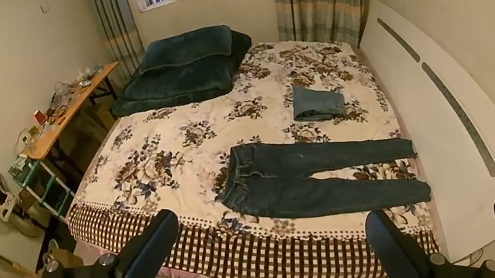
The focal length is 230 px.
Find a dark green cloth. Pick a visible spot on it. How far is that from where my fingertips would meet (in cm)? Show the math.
Where the fingertips would meet: at (270, 203), depth ≈ 13.1 cm
Dark green cloth: at (311, 105), depth ≈ 115.5 cm
Ahead = object depth - fingertip depth = 115.5 - 13.1 = 102.4 cm
Right of the fingertips ≈ 21.0 cm
Down from the fingertips ≈ -23.7 cm
Straight-line distance = √(ahead² + right² + down²) = √(102.4² + 21.0² + (-23.7)²) = 107.2 cm
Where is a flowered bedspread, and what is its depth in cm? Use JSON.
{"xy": [167, 157], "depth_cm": 104.8}
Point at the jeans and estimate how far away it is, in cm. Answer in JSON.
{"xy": [268, 182], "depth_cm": 90.1}
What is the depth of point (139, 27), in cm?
187.6
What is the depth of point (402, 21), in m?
1.098
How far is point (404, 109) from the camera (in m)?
1.109
